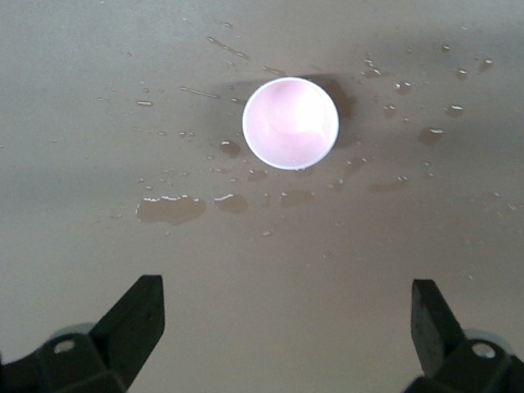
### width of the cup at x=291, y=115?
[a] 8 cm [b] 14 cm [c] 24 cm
a

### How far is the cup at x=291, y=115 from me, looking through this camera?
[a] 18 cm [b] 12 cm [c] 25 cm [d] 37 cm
d

